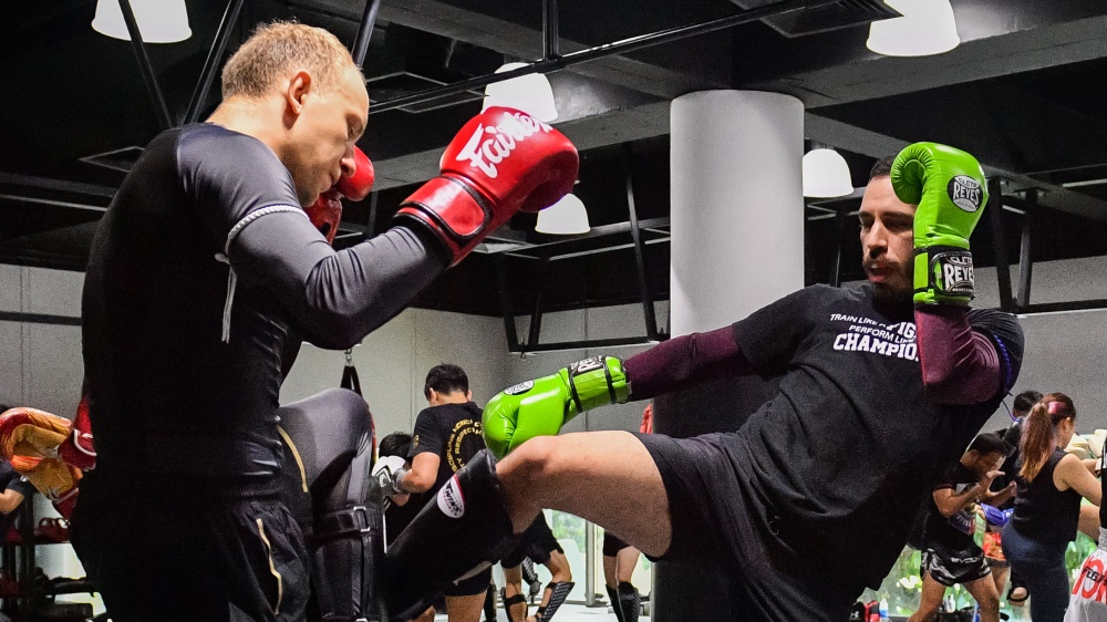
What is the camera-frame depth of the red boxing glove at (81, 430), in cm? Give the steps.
Edges: (82, 396), (92, 468)
Real size across the view ≈ 23.1 cm
Size in the image = √((92 - 82)² + (468 - 396)²) = 73 px
Focal length ≈ 1140 px
Depth = focal length · real size / size in the image = 1140 · 23.1 / 73 = 360.7 cm
